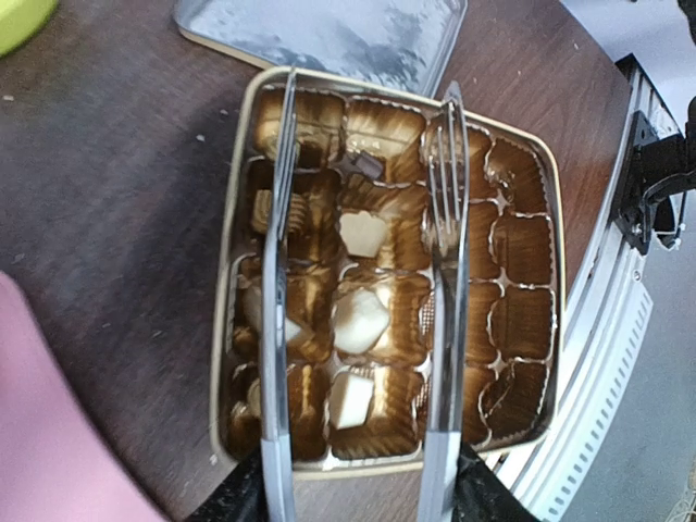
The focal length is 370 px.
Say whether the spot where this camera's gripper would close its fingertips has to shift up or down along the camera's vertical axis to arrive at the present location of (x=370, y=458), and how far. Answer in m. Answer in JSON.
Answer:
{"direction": "down", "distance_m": 0.030}

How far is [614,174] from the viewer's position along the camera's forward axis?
1.014ft

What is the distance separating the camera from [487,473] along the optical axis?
0.239ft

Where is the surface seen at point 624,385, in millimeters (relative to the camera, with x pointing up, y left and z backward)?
(-111, -260, -280)

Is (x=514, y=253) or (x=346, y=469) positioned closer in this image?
(x=346, y=469)

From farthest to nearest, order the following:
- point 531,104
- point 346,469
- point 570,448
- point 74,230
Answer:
point 531,104, point 570,448, point 74,230, point 346,469

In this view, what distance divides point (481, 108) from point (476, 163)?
0.303 ft

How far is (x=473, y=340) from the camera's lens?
181 millimetres

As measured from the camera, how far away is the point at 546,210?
198 mm

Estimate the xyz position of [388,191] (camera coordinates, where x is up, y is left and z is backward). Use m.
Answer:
(0.038, -0.015, -0.173)

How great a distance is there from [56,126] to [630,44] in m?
0.656

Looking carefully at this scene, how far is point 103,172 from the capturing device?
16.9cm

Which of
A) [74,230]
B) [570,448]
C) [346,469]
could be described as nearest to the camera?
[346,469]

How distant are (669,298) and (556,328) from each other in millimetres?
288

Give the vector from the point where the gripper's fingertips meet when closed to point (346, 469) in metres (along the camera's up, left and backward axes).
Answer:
(-0.031, 0.006, -0.048)

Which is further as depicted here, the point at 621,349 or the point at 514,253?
the point at 621,349

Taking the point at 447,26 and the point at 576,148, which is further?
the point at 576,148

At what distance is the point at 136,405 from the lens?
0.538 ft

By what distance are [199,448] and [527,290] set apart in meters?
0.205

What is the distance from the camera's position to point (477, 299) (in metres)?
0.184

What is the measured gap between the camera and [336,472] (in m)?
0.139

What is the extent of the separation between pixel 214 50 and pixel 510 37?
10.58 inches

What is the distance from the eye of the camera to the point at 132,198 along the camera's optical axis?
0.174 metres

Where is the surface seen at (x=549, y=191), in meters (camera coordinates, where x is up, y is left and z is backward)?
(0.048, -0.117, -0.198)

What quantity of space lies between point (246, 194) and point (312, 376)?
8.6 cm

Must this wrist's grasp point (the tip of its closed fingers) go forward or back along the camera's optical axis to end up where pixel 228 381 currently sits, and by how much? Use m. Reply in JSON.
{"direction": "forward", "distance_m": 0.041}

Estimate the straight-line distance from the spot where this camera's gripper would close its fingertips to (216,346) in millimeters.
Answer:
70
